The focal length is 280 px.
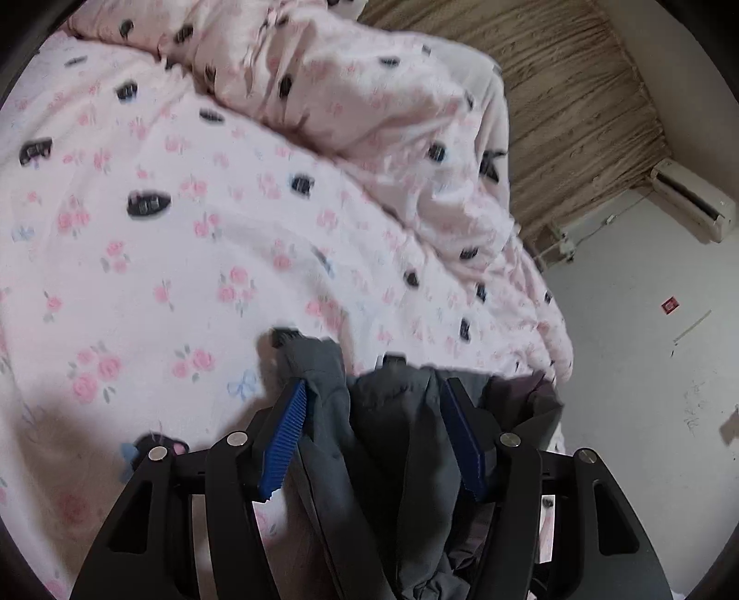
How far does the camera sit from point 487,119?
2.057ft

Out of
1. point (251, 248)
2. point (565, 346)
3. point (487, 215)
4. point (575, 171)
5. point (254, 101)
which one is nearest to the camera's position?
point (251, 248)

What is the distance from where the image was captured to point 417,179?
320mm

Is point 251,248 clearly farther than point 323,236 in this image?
No

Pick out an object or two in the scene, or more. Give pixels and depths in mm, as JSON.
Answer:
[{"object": "floral bedspread", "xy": [153, 257], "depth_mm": 123}]

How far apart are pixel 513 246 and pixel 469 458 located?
57.7cm

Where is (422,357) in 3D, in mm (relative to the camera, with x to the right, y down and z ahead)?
(52, 46, 279)

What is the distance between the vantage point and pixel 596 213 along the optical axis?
1.736m

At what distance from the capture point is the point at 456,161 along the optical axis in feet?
1.046

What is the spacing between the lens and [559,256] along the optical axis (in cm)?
184.5

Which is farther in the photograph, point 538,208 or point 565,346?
point 538,208

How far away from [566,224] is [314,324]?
7.999ft

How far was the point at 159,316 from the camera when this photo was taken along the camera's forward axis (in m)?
0.114

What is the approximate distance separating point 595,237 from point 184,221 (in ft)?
8.295

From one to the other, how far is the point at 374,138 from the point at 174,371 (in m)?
0.339

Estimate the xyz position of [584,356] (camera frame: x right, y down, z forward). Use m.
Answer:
(1.312, 0.269, 1.368)

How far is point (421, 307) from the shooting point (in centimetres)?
32.8

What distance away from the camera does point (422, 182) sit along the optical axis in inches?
12.72
